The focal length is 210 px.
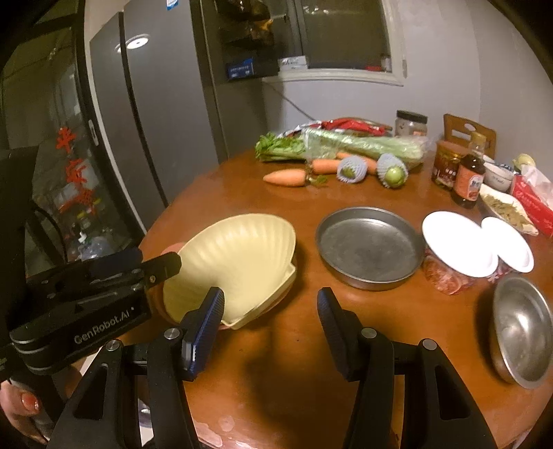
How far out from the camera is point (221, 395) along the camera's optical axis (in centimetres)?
13.9

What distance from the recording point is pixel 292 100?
1.196 m

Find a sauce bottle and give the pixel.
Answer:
[469, 181]

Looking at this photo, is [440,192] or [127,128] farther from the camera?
[127,128]

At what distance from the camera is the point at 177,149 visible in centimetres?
91.3

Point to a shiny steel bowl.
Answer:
(522, 325)

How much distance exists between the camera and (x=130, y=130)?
36.08 inches

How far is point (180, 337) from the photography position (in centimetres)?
7.2

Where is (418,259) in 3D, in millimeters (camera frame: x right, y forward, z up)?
(171, 208, -28)

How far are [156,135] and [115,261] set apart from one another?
3.380 ft

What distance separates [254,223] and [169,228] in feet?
0.601

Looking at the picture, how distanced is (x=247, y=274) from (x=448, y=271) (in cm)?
21.3

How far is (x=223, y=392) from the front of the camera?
0.142 m

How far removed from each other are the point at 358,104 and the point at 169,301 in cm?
142.9

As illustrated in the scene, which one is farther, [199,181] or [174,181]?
[174,181]

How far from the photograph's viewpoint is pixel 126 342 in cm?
17.7

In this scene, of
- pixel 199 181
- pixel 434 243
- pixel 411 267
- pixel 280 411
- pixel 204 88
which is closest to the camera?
pixel 280 411

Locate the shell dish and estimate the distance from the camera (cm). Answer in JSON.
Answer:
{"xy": [238, 263], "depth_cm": 23.8}

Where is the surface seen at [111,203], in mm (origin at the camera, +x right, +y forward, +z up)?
(-1286, 1331, 260)

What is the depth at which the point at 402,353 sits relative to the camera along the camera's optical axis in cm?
6.5
